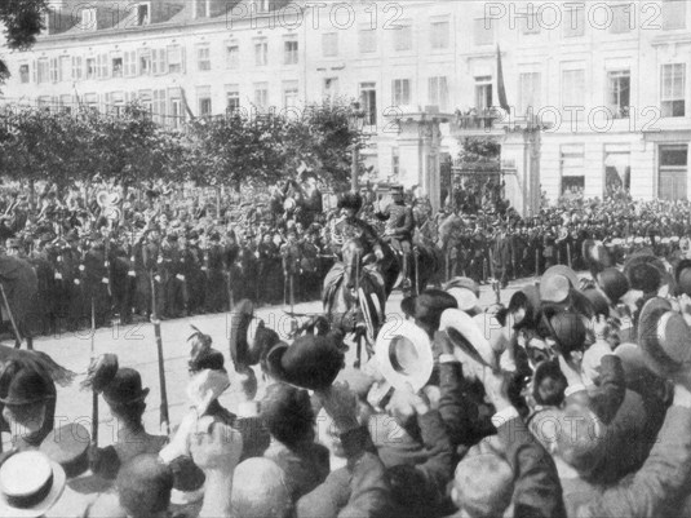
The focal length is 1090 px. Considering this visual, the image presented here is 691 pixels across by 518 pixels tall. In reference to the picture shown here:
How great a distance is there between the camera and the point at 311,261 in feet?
60.5

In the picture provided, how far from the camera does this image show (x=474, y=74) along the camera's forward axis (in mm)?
23170

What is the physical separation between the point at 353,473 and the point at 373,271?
818 cm

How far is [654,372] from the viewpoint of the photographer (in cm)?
477

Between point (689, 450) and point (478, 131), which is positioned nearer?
point (689, 450)

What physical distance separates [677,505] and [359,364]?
7219 millimetres

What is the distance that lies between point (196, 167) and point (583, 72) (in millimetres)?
8263

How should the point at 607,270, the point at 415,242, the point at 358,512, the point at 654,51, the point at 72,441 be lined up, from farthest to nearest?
the point at 654,51, the point at 415,242, the point at 607,270, the point at 72,441, the point at 358,512

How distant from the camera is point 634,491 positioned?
13.0ft

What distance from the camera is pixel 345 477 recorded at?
401 cm

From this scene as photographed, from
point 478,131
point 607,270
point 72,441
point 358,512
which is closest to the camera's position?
point 358,512

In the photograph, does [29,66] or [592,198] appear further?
[592,198]

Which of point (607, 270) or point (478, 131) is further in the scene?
point (478, 131)

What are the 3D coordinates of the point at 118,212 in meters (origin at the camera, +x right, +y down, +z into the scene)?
(-4.05, -0.83, 19.40)

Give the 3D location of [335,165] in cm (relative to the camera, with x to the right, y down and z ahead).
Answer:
(-20, -183, 2142)

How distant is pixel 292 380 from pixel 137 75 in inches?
540

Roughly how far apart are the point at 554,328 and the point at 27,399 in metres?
2.71

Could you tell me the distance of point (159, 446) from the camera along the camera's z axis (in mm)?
5096

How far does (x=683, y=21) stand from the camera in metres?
19.6

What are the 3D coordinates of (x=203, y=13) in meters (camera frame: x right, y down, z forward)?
(-2.46, -4.26, 18.91)

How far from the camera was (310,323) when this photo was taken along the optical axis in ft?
26.6

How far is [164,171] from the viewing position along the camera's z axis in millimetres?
23463

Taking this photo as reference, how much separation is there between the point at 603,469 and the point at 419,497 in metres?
0.79
